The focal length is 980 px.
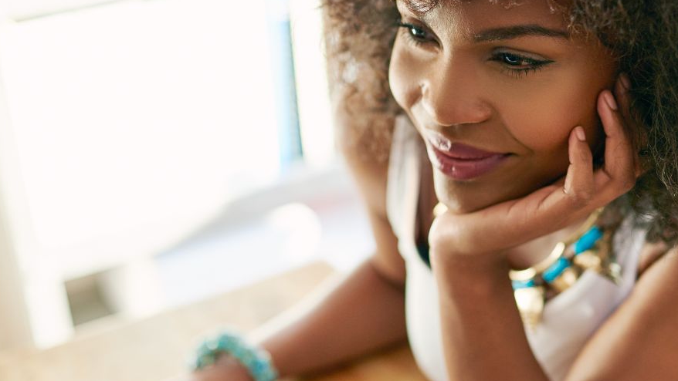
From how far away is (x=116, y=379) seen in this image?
113 cm

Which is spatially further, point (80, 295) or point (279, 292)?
point (80, 295)

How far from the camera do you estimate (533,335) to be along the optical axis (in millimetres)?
999

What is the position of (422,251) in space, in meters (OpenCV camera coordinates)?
(0.09, 0.07, 1.09)

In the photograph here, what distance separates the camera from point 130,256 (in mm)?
2308

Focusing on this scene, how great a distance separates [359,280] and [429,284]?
0.18 meters

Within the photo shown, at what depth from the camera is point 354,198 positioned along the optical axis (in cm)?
296

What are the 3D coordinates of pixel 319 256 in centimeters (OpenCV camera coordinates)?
(-5, 19, 280)

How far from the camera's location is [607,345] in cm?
91

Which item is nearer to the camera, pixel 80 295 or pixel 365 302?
pixel 365 302

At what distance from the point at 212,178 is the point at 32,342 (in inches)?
21.2

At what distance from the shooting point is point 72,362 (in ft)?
3.79

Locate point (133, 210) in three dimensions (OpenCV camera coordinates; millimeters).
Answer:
(-468, 48, 2318)

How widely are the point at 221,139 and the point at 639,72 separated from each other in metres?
1.64

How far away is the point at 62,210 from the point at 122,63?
354 mm

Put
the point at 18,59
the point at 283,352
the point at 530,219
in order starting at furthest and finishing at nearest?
the point at 18,59 → the point at 283,352 → the point at 530,219

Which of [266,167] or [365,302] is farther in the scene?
[266,167]

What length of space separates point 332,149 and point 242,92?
0.31 metres

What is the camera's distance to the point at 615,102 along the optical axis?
31.2 inches

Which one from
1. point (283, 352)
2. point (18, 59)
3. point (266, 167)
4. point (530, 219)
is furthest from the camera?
point (266, 167)

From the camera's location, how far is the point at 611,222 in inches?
37.0

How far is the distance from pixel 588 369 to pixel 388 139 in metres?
0.37

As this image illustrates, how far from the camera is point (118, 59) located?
7.01 ft
